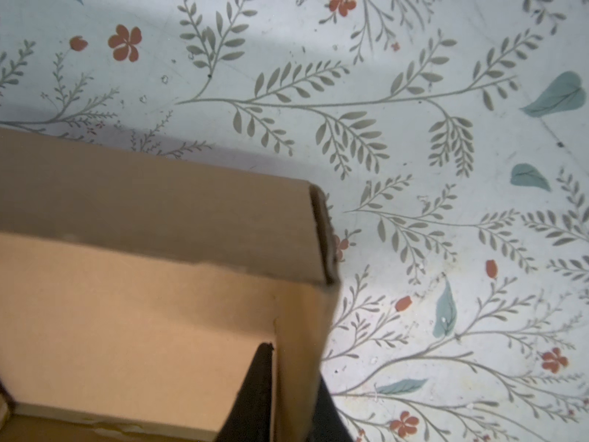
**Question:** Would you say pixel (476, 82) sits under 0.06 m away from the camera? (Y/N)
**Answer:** N

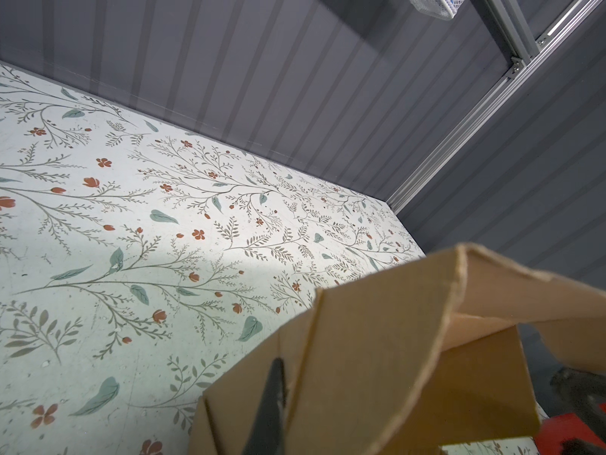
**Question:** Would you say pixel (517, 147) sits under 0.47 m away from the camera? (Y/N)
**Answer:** N

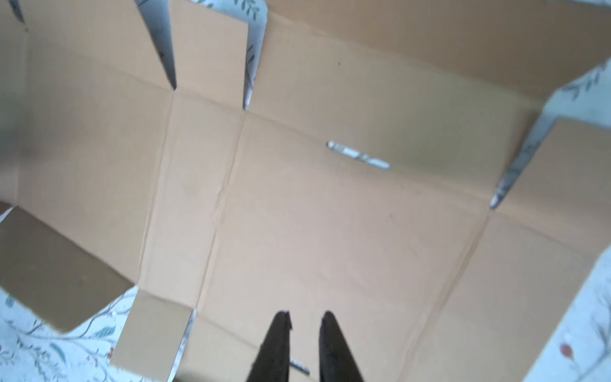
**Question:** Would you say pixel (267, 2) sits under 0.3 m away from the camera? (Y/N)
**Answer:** Y

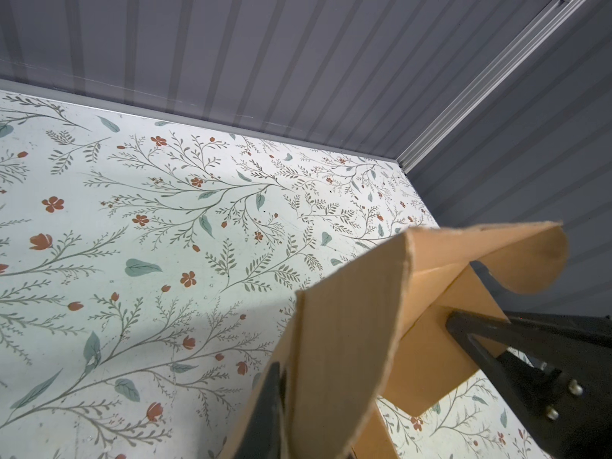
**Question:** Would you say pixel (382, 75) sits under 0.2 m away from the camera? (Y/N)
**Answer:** N

